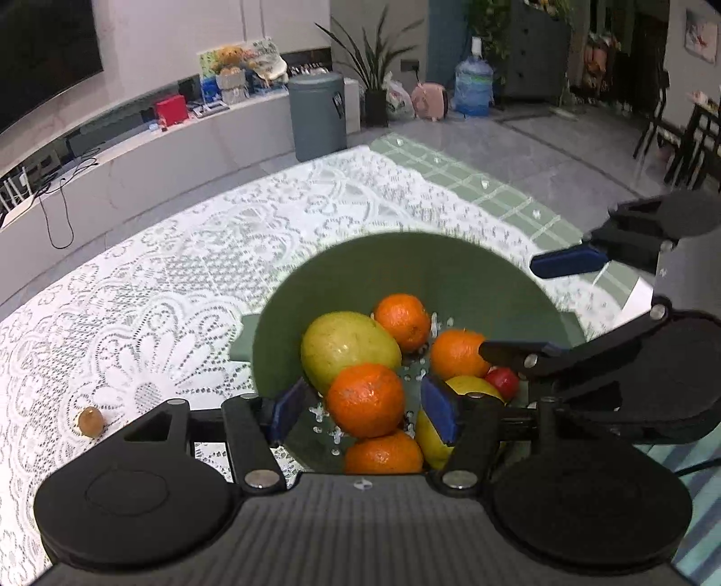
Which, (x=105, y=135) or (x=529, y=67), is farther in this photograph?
(x=529, y=67)

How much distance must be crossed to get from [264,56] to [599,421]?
1.825m

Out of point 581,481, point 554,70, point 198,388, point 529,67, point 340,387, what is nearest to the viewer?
point 581,481

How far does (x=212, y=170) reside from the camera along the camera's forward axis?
1.348m

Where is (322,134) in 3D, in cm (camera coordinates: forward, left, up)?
(135.0, 17.5, 73.5)

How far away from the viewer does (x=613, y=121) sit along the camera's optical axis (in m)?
2.610

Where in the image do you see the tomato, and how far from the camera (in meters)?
(503, 381), 0.215 meters

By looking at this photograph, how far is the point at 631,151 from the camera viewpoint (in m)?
1.940

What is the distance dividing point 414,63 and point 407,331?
2334 millimetres

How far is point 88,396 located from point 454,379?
0.335 m

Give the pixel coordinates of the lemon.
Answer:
(433, 444)

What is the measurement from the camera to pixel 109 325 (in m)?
0.302

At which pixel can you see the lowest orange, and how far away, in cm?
(383, 453), 16.9 cm

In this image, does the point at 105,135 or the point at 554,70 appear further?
the point at 554,70

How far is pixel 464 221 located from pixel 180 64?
1584mm

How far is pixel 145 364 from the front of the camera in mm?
269

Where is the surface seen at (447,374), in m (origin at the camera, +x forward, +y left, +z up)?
(0.230, -0.061, -0.052)

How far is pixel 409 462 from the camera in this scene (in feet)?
0.555

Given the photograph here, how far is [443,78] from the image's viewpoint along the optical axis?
2.031 meters

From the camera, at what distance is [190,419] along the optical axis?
0.285ft
